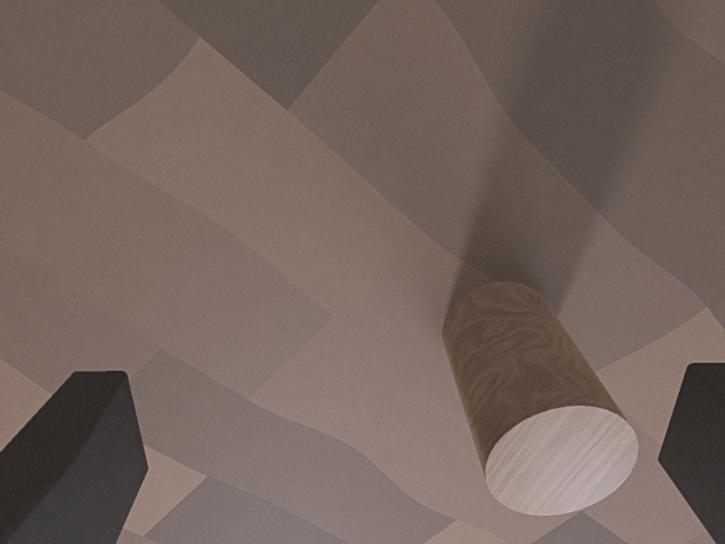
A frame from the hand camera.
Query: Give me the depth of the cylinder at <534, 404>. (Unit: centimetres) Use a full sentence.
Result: The cylinder at <534, 404> appears at a camera distance of 12.3 cm.
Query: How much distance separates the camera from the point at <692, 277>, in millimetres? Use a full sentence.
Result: The point at <692, 277> is at a depth of 173 mm.
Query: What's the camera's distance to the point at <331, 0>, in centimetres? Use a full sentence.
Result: From where the picture was taken, the point at <331, 0> is about 13.0 cm away.
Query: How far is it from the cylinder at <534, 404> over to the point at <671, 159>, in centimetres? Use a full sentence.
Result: The point at <671, 159> lies at a distance from the cylinder at <534, 404> of about 8.4 cm.
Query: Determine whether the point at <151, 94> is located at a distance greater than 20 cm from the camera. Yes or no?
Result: No
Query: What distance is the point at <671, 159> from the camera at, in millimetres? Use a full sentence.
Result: The point at <671, 159> appears at a camera distance of 154 mm.
